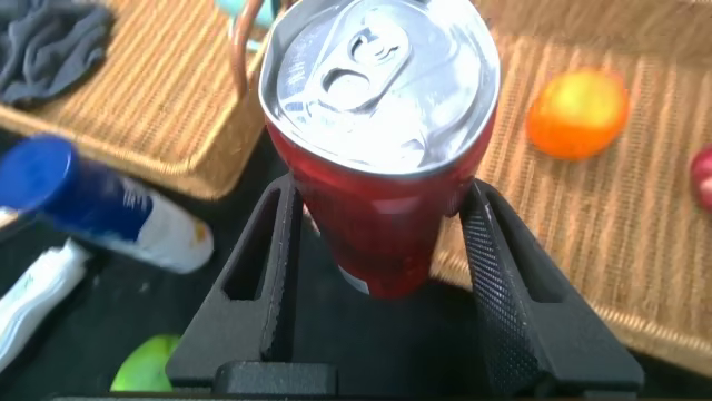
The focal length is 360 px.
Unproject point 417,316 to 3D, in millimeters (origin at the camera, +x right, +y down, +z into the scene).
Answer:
(54, 95, 304)

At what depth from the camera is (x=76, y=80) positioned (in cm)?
44.4

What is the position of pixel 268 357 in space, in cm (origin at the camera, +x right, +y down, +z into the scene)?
(-2.0, 3.5, 8.4)

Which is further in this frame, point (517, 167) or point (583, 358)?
point (517, 167)

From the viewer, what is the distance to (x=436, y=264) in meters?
0.272

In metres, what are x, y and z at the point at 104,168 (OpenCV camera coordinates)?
(-0.159, -0.023, 0.229)

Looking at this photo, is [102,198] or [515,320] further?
[102,198]

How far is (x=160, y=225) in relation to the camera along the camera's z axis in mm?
276

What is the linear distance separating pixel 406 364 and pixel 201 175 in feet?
0.794

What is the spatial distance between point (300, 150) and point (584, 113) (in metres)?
0.274

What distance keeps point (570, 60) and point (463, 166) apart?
36.2 cm

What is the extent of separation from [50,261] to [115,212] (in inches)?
6.83

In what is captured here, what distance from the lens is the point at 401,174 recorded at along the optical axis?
90 millimetres

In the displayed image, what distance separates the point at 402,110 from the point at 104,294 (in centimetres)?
38.2

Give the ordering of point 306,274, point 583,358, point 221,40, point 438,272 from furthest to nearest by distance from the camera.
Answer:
1. point 221,40
2. point 306,274
3. point 438,272
4. point 583,358

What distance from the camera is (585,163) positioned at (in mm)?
335

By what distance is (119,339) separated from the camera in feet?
1.094

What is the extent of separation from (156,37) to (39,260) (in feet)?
0.982

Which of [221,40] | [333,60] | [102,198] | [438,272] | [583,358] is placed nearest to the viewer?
[583,358]

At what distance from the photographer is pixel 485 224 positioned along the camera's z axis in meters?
0.118

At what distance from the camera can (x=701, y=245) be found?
0.297 metres

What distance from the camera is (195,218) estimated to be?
33.7 cm
